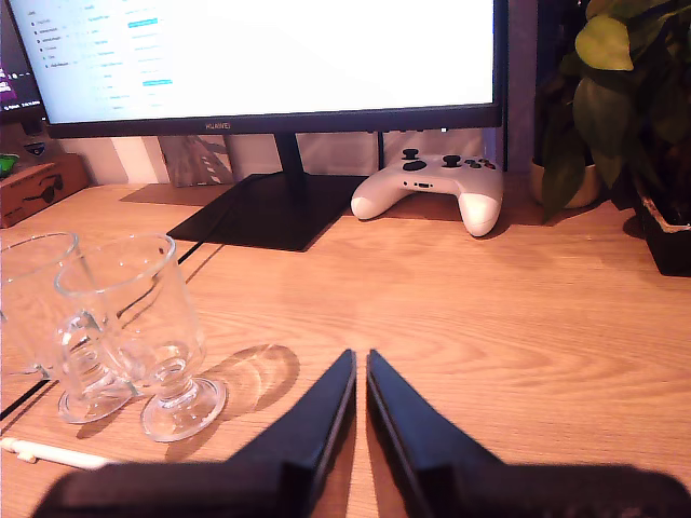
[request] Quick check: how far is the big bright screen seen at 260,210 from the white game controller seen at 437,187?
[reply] The 3D distance between the big bright screen seen at 260,210 and the white game controller seen at 437,187 comes to 8.5 inches.
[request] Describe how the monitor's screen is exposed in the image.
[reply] Overexposed, mostly washed-out white
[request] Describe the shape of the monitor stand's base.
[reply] Flat and rectangular
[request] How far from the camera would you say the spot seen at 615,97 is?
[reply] The camera is separated from the spot seen at 615,97 by 13.3 inches.
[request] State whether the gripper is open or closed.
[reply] Almost fully closed
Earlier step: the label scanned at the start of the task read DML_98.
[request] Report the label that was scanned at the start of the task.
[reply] The label scanned at the start of the task was DML_98.
